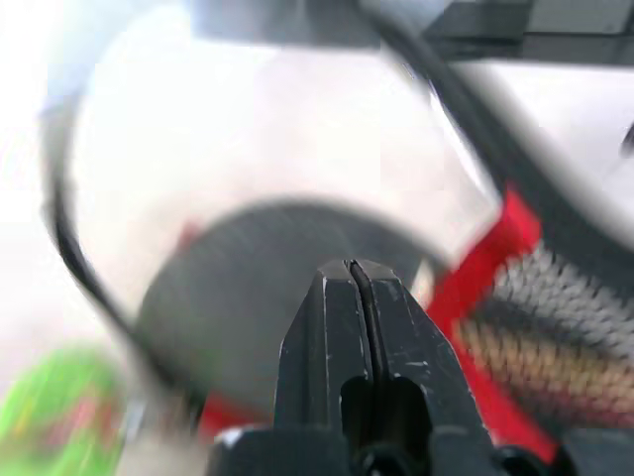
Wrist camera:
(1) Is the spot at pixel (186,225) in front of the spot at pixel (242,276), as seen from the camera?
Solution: No.
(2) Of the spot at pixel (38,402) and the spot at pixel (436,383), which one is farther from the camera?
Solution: The spot at pixel (38,402).
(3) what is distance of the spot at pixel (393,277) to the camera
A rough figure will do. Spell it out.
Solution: Eight centimetres.
